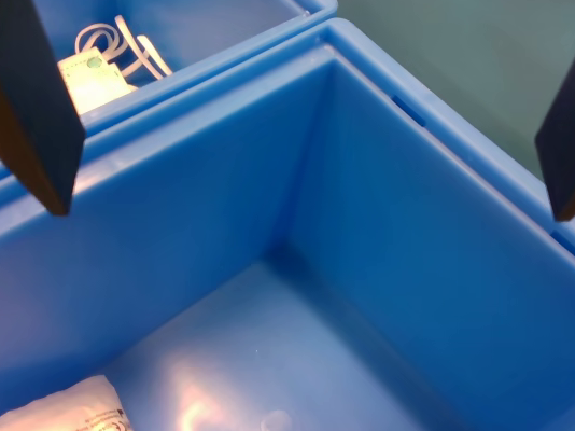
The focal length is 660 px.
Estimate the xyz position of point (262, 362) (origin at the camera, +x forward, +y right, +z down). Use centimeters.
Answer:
(27.7, -1.0, 6.1)

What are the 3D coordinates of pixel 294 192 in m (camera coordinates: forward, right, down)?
(0.274, 0.003, -0.010)

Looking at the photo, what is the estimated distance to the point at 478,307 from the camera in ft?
0.739

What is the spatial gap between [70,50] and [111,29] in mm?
23

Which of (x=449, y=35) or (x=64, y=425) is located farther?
(x=449, y=35)

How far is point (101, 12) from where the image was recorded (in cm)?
33.7

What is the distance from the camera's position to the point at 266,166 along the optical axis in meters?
0.240

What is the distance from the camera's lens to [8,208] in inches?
6.75

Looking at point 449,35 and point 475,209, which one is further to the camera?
point 449,35

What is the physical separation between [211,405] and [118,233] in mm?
94

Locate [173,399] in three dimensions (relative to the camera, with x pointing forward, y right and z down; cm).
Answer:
(26.4, -4.5, 7.2)

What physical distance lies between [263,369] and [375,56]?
0.446ft

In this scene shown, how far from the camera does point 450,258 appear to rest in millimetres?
223

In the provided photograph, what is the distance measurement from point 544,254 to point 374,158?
0.213ft

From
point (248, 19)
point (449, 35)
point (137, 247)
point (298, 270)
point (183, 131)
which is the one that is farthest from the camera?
point (449, 35)

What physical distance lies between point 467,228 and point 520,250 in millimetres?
19

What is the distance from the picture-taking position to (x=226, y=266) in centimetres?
28.2

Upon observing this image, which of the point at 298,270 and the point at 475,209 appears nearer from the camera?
the point at 475,209

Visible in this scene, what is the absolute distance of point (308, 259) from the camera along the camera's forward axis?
0.304 metres

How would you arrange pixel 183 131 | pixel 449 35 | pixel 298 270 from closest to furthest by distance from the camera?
pixel 183 131, pixel 298 270, pixel 449 35

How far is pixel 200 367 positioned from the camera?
0.893ft

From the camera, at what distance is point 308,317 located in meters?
0.290

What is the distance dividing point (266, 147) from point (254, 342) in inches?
3.68
